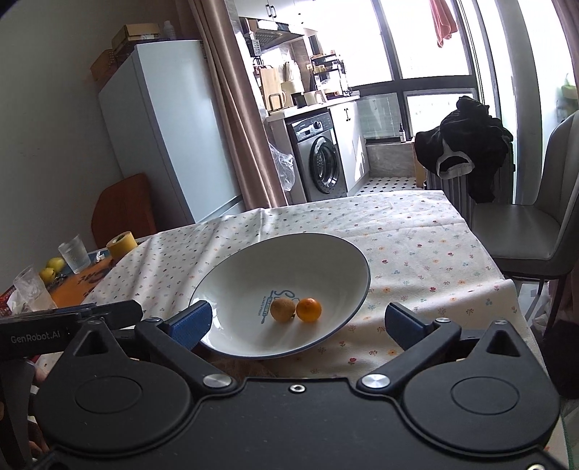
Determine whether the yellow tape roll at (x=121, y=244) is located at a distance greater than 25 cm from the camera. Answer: yep
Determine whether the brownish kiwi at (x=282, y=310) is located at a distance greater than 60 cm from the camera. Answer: nope
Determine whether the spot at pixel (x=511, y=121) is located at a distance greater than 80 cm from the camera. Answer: yep
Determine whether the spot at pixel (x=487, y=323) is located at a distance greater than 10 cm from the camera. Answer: yep
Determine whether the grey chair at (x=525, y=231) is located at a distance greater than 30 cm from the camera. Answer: yep
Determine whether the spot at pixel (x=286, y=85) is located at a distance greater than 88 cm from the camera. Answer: yep
